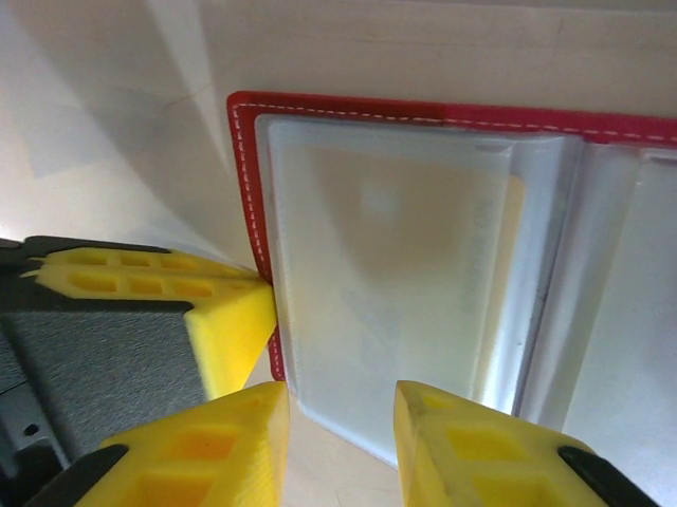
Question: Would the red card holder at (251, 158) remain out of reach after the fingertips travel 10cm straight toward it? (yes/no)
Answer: No

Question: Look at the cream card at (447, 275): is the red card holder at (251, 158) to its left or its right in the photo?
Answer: Left

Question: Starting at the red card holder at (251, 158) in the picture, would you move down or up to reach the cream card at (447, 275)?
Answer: Down

